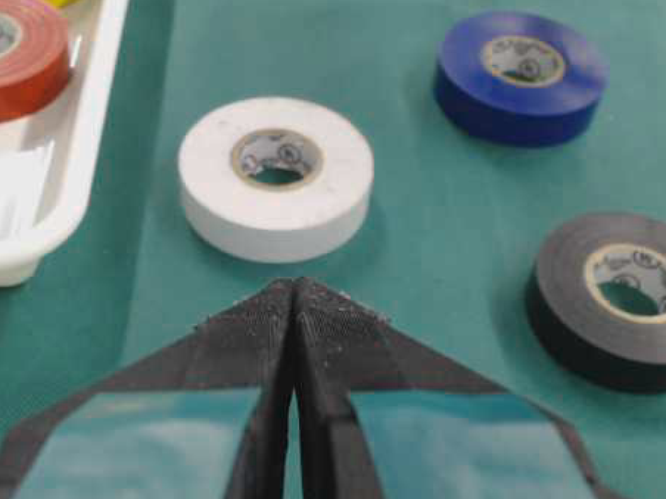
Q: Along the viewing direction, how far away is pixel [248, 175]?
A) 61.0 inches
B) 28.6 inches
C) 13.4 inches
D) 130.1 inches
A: C) 13.4 inches
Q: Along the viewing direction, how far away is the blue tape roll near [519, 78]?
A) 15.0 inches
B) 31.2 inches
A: A) 15.0 inches
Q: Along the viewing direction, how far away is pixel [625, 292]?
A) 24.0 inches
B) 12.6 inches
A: B) 12.6 inches
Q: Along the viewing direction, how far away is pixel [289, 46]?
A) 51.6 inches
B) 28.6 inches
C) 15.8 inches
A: C) 15.8 inches
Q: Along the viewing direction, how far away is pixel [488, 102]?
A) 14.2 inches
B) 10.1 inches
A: A) 14.2 inches
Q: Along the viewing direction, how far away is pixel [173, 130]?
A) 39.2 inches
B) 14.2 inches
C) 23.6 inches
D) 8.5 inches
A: B) 14.2 inches
